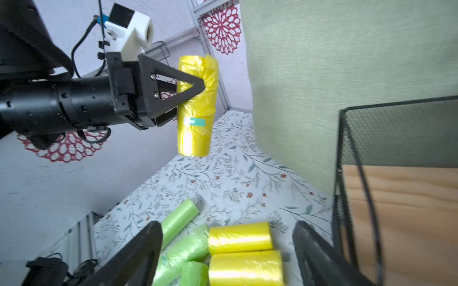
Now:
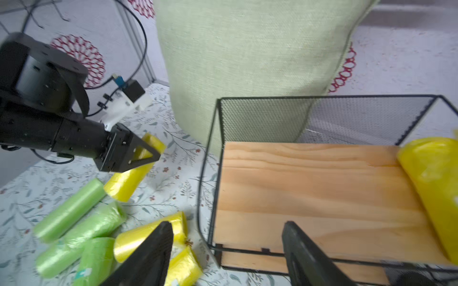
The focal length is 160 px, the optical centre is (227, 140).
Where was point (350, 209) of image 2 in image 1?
out of view
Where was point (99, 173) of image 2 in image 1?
[188, 193]
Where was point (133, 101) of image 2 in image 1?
moved
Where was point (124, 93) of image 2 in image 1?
moved
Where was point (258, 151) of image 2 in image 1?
[407, 179]
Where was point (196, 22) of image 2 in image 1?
[297, 35]
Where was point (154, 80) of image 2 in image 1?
[229, 108]
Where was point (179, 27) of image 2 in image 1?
[276, 45]
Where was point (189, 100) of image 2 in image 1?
[281, 119]
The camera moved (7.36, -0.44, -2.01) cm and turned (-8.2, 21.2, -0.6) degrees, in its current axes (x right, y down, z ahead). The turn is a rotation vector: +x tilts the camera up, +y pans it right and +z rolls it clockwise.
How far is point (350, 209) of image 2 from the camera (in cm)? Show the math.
Same point in image 1: out of view, so can't triangulate
Estimated depth ≈ 20.3 cm
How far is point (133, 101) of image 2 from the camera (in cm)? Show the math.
Same point in image 1: it moved, so can't triangulate
Estimated depth ≈ 27.1 cm
